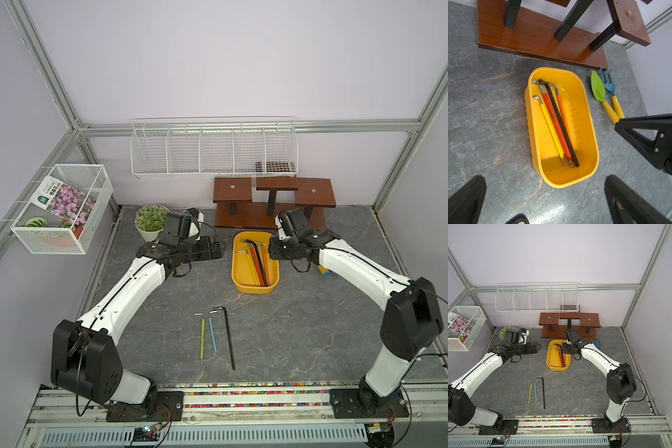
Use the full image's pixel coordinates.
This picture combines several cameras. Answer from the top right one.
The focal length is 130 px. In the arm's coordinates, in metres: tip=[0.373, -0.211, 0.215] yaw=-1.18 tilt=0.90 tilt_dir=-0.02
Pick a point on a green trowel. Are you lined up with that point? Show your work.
Green trowel: at (597, 87)
Going straight down, the gripper lands at: (499, 166)
Gap right in the picture ≈ 0.315 m
Gap up in the picture ≈ 0.239 m
Picture right, in the arm's axes = (cos(yaw), sin(yaw)) = (cos(-1.18), sin(-1.18)) = (0.381, -0.925)
Picture up, in the arm's axes = (-sin(yaw), cos(yaw)) = (0.925, 0.381)
Move = gap right × picture right + gap up × picture up = 0.315 × (0.381, -0.925) + 0.239 × (0.925, 0.381) = (0.341, -0.200) m
New position = tip + move = (0.373, -0.211) + (0.341, -0.200) = (0.714, -0.411) m
Length of the move = √(0.341² + (-0.200)²) = 0.395 m
Lined up (within 0.02 m)? 0.395 ≥ 0.02, so no
